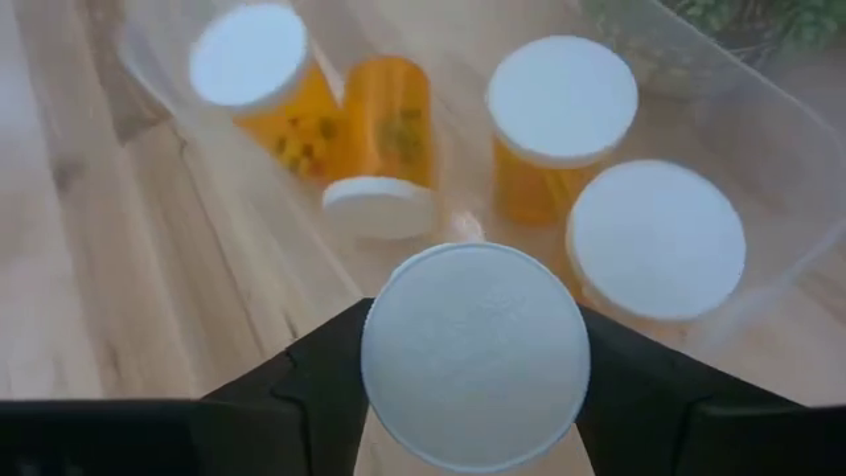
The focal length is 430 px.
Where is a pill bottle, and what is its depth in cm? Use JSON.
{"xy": [257, 74], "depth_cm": 15.5}
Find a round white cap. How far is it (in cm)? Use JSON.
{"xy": [656, 242], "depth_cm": 11.4}
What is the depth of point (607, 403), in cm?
7.9
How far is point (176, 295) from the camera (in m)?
0.212
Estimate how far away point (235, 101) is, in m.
0.154
